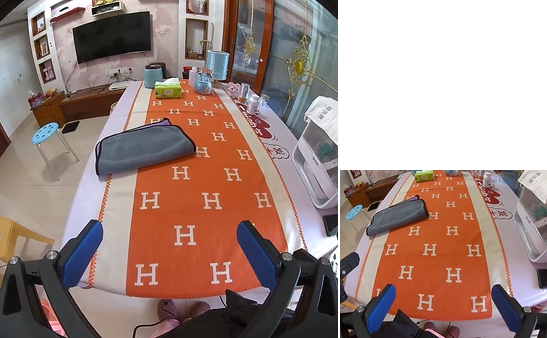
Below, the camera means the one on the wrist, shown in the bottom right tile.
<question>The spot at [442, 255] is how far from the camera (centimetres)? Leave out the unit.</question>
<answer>37.1</answer>
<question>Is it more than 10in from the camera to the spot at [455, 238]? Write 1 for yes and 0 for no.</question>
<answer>1</answer>
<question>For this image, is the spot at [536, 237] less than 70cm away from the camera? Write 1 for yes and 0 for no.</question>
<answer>1</answer>
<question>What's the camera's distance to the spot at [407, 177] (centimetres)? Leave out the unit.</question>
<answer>78.9</answer>
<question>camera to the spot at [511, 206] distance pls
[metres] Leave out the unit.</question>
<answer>0.500</answer>
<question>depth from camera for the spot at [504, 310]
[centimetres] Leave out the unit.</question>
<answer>8.0</answer>
